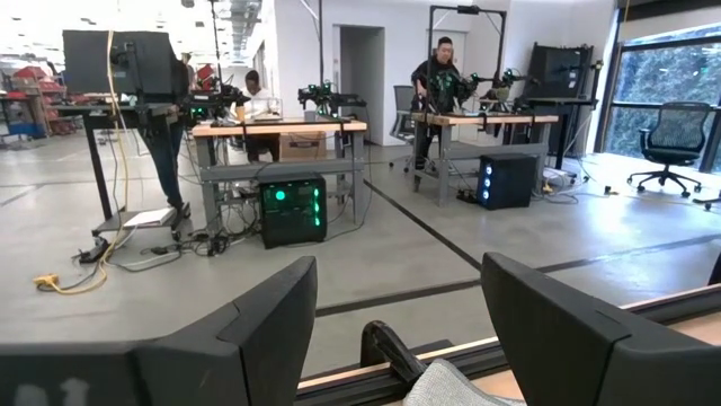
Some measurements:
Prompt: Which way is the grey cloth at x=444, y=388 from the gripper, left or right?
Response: right

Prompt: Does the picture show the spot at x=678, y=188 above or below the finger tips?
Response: above

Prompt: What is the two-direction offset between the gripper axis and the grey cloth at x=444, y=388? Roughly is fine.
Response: 2 inches to the right / 7 inches down

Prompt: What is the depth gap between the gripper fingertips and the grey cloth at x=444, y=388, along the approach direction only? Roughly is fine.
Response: approx. 5 inches

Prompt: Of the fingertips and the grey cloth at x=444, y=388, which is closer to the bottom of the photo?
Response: the grey cloth at x=444, y=388

